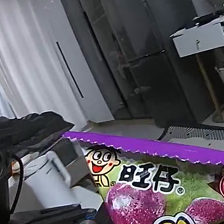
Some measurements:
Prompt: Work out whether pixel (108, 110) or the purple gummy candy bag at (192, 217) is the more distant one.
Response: Pixel (108, 110).

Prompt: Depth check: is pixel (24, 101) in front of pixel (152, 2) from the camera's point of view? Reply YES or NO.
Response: NO.

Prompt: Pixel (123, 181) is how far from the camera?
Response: 0.09 meters.

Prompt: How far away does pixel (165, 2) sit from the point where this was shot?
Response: 2.14 meters.

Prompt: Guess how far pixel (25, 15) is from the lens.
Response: 3.64 meters.

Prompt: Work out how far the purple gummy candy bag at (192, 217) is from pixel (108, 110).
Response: 3.51 meters.

